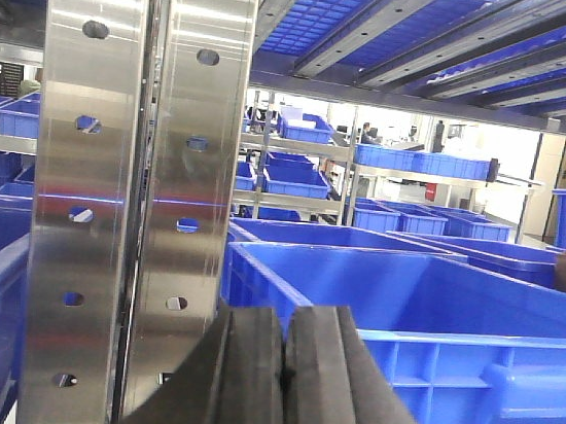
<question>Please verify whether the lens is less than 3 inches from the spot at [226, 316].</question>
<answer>No</answer>
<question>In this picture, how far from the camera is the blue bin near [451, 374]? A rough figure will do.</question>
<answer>About 13 inches from the camera.</answer>
